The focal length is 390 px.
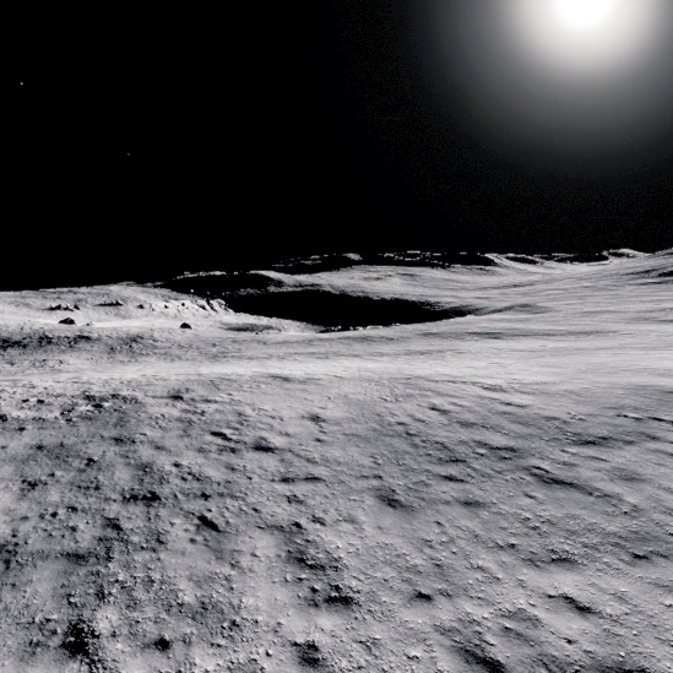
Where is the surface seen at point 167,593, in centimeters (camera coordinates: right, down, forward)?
(-295, 451, 655)

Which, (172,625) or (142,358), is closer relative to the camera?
(172,625)

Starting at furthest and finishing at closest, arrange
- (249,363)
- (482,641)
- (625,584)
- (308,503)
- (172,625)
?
(249,363) → (308,503) → (625,584) → (172,625) → (482,641)

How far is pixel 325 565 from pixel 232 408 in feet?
34.5

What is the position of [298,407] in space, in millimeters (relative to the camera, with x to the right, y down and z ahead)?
(-1621, 3091, 16441)

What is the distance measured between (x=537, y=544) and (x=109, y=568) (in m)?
8.24

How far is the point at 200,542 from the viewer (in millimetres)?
7866

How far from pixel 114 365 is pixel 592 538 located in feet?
158

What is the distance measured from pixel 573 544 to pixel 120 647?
797cm

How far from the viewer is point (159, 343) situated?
61910 millimetres

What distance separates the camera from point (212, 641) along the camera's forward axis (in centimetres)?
559

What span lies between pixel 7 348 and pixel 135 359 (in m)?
27.0

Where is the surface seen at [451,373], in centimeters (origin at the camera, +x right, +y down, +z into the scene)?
(692, 233, 2357)

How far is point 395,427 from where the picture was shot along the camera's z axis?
44.9 ft

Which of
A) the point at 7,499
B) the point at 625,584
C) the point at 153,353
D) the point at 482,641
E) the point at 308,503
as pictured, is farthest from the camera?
the point at 153,353

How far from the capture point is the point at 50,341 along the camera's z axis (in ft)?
209

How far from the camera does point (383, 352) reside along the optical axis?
4338 cm

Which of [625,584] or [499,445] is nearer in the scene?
[625,584]

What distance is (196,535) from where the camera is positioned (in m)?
8.11

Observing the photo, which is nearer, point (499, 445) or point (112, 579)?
point (112, 579)

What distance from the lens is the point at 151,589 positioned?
263 inches

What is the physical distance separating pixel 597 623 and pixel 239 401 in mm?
14804

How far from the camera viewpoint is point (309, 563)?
714 centimetres
